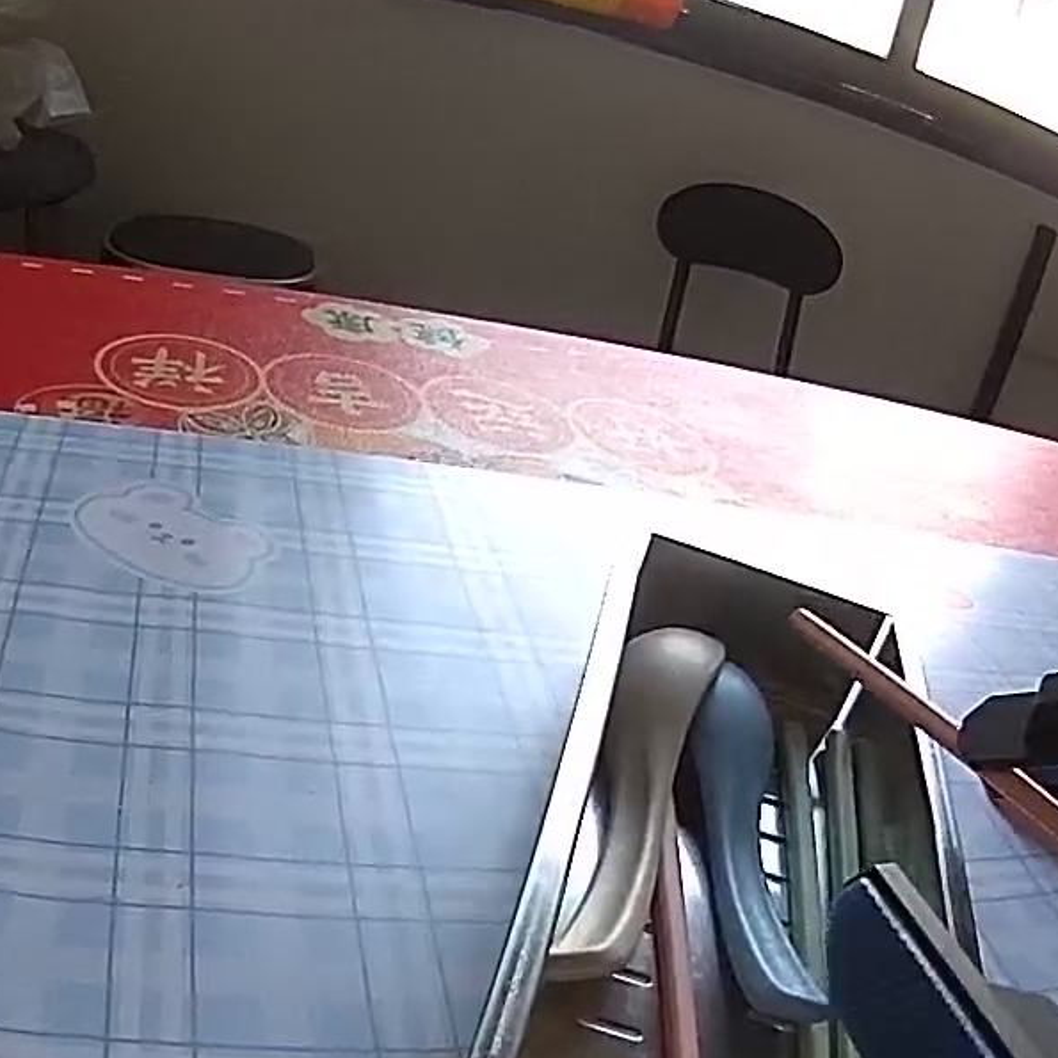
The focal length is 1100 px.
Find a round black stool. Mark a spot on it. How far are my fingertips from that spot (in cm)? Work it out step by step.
Where the fingertips would meet: pixel (377, 851), depth ≈ 13.1 cm
Round black stool: pixel (175, 237), depth ≈ 114.8 cm
Forward = object depth - fingertip depth = 114.8 - 13.1 = 101.7 cm
Right of the fingertips ≈ -22.3 cm
Down from the fingertips ≈ -39.5 cm
Total distance = sqrt(forward^2 + right^2 + down^2) = sqrt(101.7^2 + (-22.3)^2 + (-39.5)^2) = 111.4 cm
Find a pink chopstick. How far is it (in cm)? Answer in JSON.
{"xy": [1014, 792], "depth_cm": 20.5}
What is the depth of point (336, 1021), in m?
0.199
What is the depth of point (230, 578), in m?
0.328
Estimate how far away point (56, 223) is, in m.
1.182
